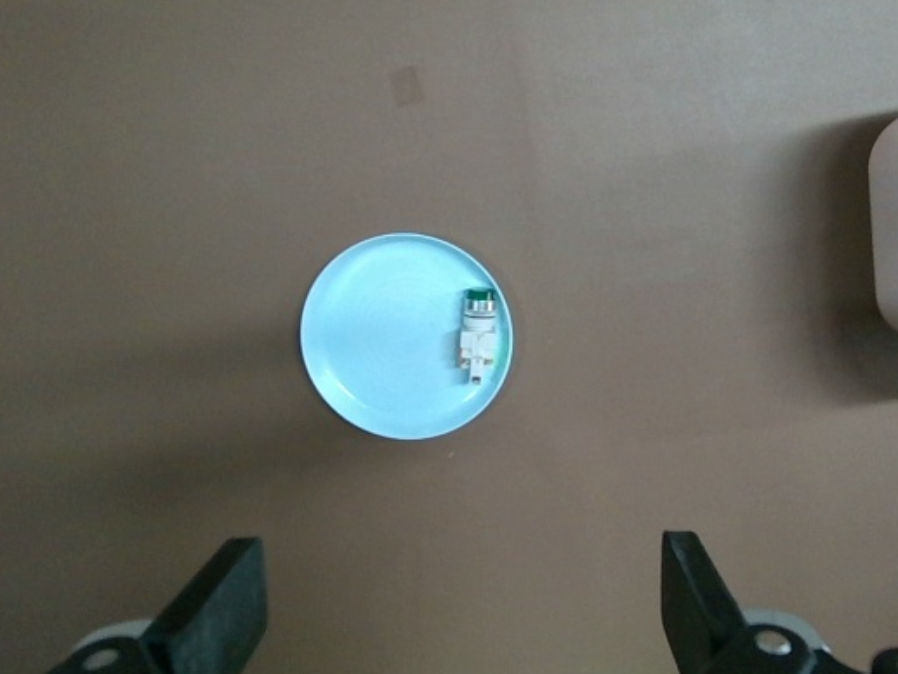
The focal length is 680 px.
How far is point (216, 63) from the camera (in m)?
0.56
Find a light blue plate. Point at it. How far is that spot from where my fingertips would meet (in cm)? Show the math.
Where the fingertips would meet: pixel (467, 550), depth ~ 16.4 cm
Light blue plate: pixel (382, 310), depth ~ 59.7 cm
Forward = object depth - fingertip depth = 59.7 - 16.4 = 43.3 cm
Right of the fingertips ~ -10.1 cm
Down from the fingertips ~ -5.0 cm
Distance = sqrt(forward**2 + right**2 + down**2) = sqrt(43.3**2 + (-10.1)**2 + (-5.0)**2) = 44.7 cm
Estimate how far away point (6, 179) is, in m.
0.58
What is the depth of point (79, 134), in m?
0.57
